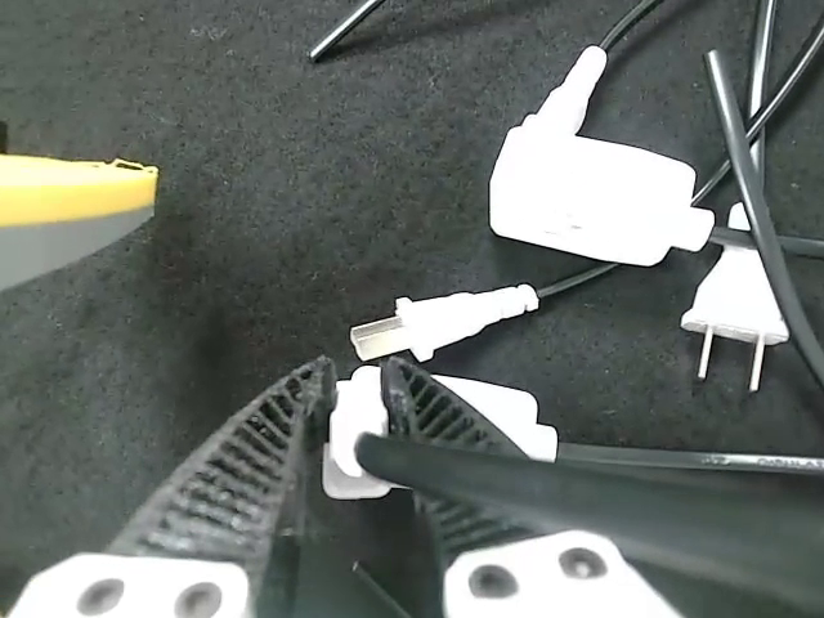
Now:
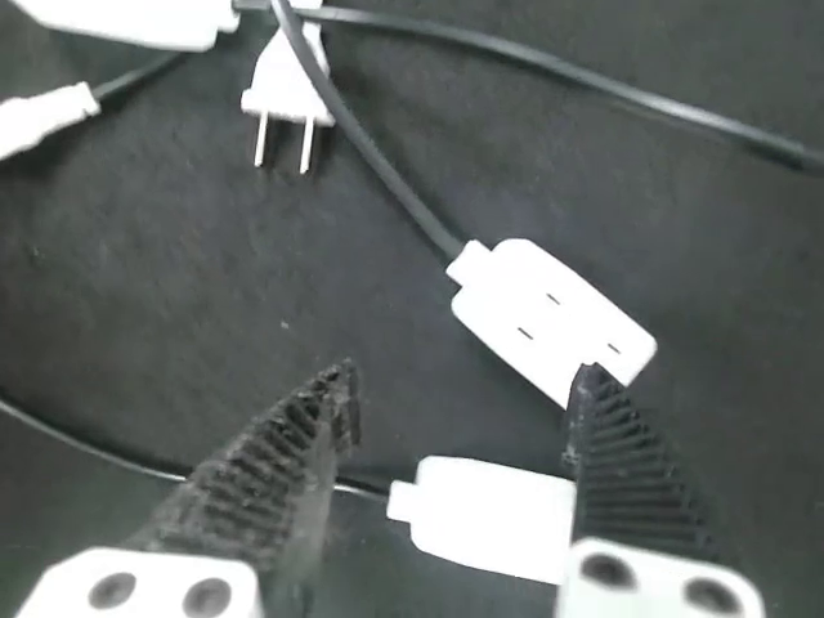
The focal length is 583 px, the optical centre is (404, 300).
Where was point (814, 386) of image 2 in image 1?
out of view
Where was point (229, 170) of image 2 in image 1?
[649, 381]
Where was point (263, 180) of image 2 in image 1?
[688, 396]
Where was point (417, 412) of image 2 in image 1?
out of view
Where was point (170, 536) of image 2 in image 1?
on the gripper
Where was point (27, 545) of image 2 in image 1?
out of view
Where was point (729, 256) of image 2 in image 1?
out of view
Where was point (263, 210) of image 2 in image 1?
[683, 426]
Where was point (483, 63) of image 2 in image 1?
out of view
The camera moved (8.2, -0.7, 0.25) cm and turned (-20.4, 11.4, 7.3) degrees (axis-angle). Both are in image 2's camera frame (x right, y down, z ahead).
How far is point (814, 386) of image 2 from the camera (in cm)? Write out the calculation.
In image 1: out of view, so can't triangulate
Depth ≈ 18.1 cm
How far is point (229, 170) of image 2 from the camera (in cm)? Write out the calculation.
In image 1: (649, 381)
Lens distortion: small
Without the rotation = (649, 381) rotated by (20.4, -11.4, -7.3) degrees = (519, 148)
Disparity in x = 519 - 229 = 290 px
Pixels from centre = 519 - 404 = 115 px
Depth = (focal length × move right - pixels from centre × move ahead) / disparity = (583 × 8.2 - 115 × 0.25) / 290 = (4780.6 - 28.75) / 290 = 4751.85 / 290 = 16.4 cm
